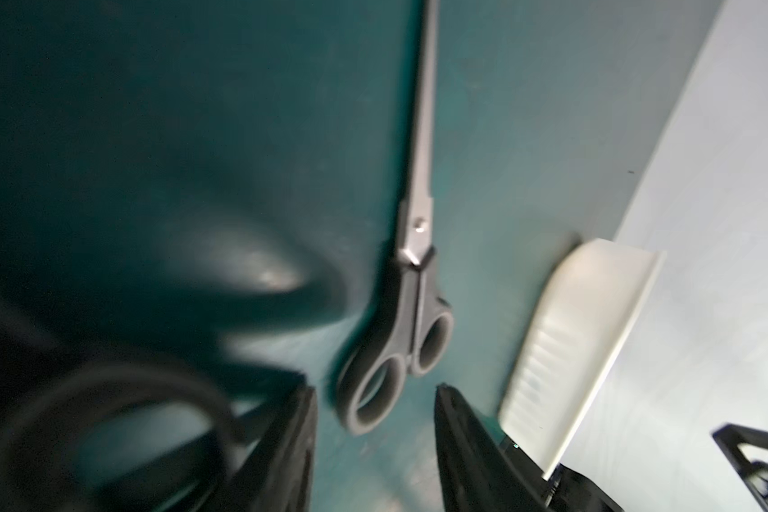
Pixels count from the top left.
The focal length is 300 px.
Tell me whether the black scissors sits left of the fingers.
nope
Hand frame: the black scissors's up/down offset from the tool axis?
0.2 in up
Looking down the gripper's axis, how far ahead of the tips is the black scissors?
about 0.9 in
